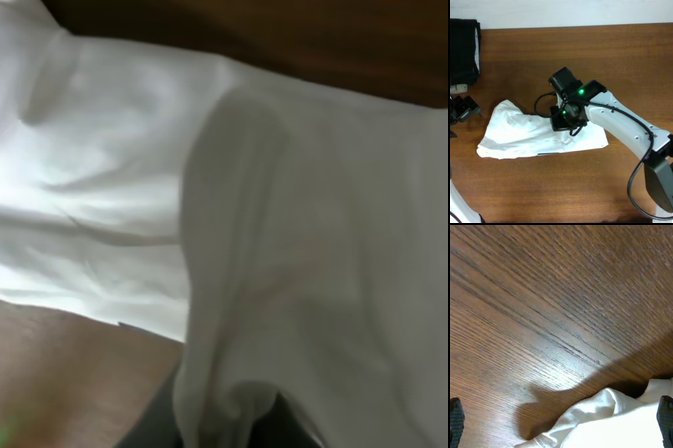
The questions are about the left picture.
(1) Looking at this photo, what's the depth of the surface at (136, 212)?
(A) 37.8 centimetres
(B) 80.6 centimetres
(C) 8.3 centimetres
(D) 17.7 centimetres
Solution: D
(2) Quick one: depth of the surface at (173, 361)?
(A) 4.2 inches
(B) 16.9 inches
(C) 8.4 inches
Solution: C
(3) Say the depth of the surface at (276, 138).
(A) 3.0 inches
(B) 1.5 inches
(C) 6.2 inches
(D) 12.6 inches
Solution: C
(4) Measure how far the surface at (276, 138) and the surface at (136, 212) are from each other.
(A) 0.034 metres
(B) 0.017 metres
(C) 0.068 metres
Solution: C
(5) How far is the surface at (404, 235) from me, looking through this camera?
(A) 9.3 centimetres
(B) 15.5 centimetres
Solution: B
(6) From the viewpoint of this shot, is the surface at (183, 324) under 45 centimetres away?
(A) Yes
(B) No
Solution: A
